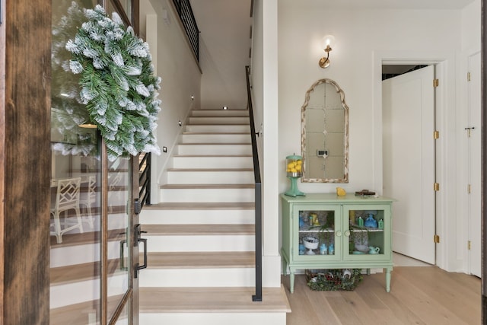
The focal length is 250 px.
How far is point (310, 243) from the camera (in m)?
2.547
